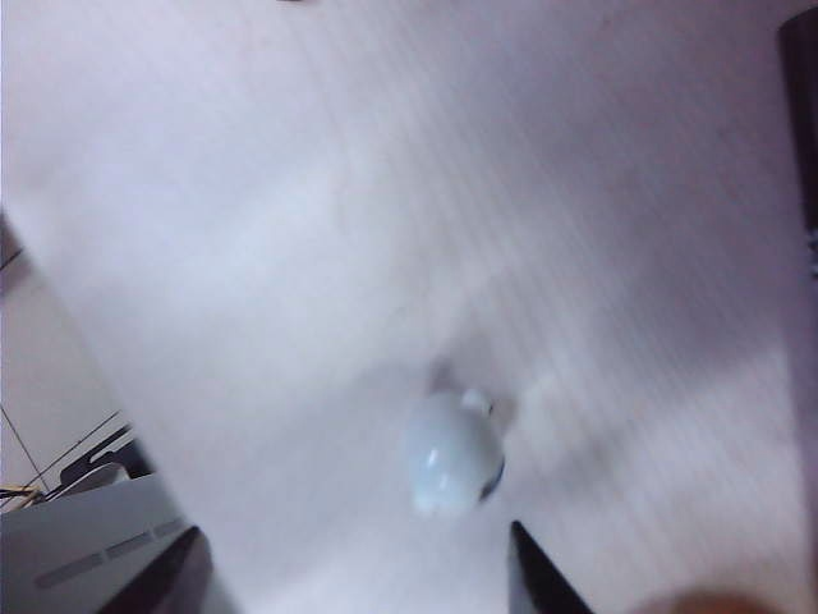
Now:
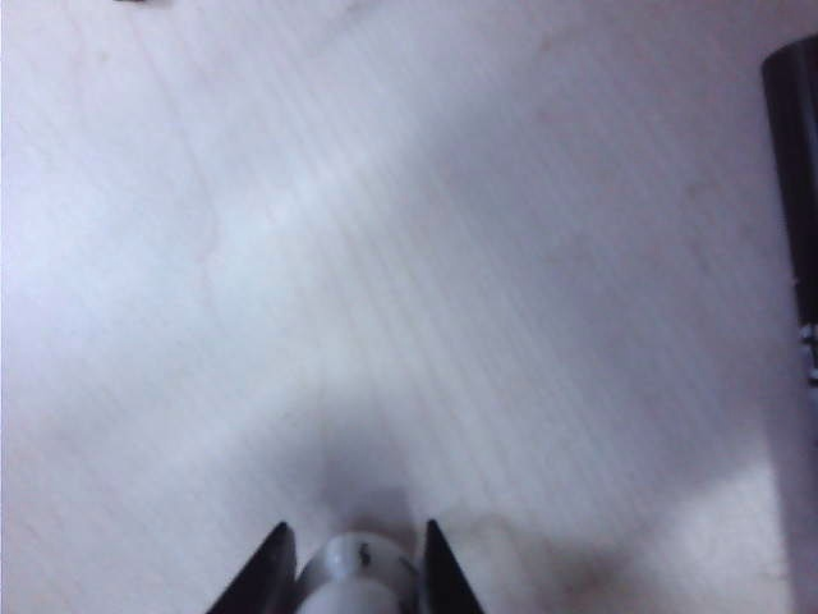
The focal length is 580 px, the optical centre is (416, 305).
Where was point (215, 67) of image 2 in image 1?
[350, 48]
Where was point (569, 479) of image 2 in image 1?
[619, 358]
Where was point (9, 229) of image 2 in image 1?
[195, 173]
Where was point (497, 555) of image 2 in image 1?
[561, 416]
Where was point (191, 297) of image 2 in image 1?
[329, 222]
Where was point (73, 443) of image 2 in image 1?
[240, 330]
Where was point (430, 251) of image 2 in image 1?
[512, 184]
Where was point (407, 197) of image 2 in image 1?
[494, 143]
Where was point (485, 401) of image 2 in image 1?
[553, 298]
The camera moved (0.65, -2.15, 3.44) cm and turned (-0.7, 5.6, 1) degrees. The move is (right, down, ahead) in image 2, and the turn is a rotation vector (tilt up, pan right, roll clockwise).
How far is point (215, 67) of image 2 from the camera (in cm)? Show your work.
In image 1: (350, 48)
Lens distortion: small
Without the rotation = (350, 48) rotated by (0.7, -5.6, -1) degrees = (287, 37)
Shift in x = 287 - 215 = 72 px
Pixels from centre = 287 - 416 = -129 px
Depth = (focal length * move right - pixels from centre * move ahead) / shift = (580 * 0.65 - (-129) * 3.44) / 72 = (377 - (-443.76)) / 72 = 820.76 / 72 = 11.4 cm
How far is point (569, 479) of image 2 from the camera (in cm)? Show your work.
In image 1: (619, 358)
Lens distortion: small
Without the rotation = (619, 358) rotated by (0.7, -5.6, -1) degrees = (558, 346)
Shift in y = 346 - 479 = -133 px
Pixels from centre = 346 - 305 = 41 px
Depth = (focal length * move down - pixels from centre * move ahead) / shift = (580 * (-2.15) - 41 * 3.44) / (-133) = (-1247 - 141.04) / (-133) = -1388.04 / (-133) = 10.4 cm
